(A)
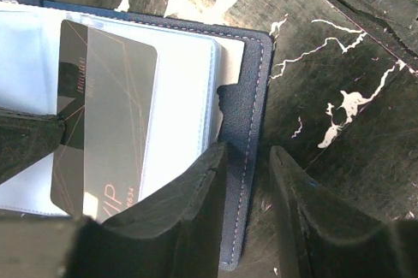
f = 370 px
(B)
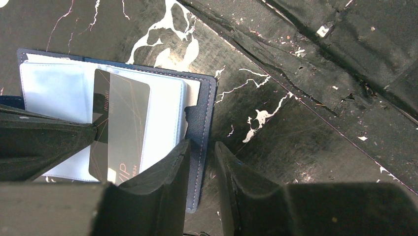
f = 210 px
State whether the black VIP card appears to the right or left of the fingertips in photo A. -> Left
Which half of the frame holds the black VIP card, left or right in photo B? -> Left
